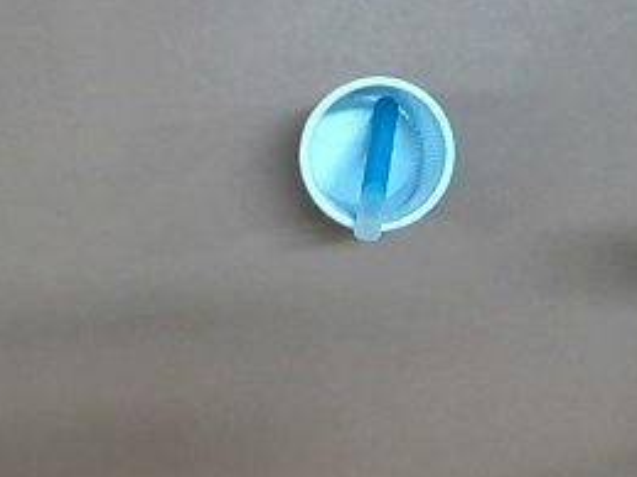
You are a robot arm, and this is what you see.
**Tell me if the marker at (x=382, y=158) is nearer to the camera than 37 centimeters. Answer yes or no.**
no

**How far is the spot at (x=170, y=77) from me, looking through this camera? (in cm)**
64.7 centimeters

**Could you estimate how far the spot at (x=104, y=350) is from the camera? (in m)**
0.664 meters

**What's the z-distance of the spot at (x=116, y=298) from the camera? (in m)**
0.661 meters

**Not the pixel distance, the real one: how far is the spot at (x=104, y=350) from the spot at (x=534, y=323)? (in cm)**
30.3 centimeters

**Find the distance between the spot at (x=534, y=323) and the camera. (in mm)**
677 millimeters

